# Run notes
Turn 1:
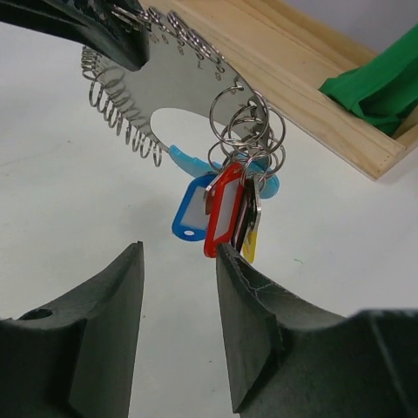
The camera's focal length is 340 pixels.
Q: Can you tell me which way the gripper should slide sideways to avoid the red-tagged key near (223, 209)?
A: left
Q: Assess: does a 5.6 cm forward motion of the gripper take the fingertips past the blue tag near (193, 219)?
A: yes
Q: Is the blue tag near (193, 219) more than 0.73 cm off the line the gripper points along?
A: yes
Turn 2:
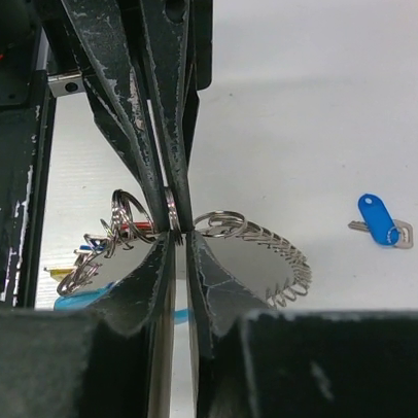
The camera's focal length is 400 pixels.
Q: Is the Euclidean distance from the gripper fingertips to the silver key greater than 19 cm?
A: yes
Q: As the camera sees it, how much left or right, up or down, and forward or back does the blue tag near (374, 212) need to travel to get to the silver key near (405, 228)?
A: right 2.4 cm, then down 1.3 cm, then back 0.3 cm
